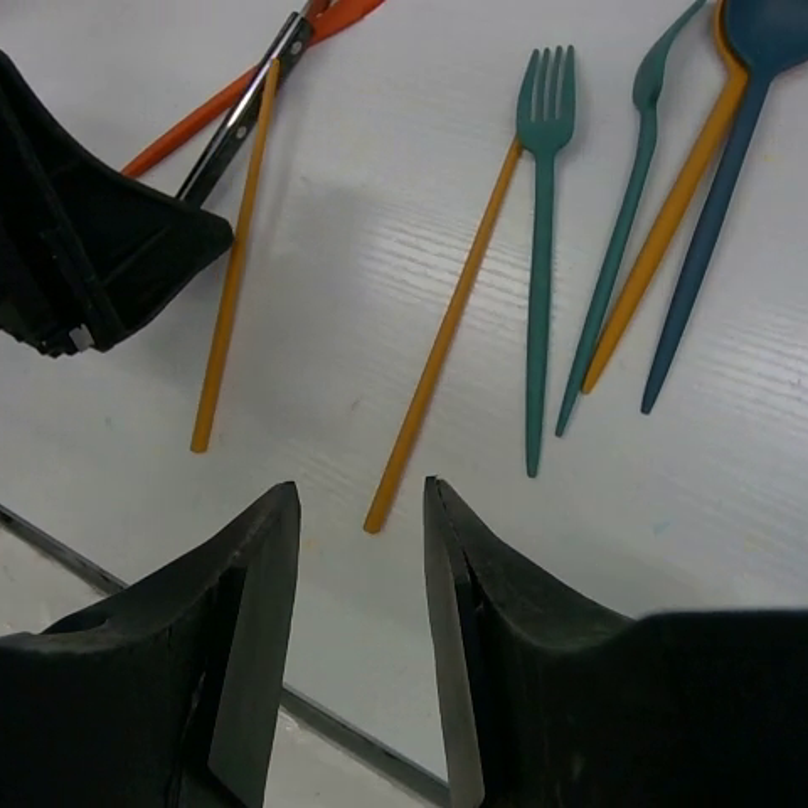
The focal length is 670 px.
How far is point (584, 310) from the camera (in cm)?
26.9
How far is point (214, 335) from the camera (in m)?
0.326
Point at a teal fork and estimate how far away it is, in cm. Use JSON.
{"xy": [546, 100], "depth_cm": 26.3}
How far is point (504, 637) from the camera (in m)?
0.065
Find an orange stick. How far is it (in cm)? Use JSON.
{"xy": [431, 377], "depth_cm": 28.9}
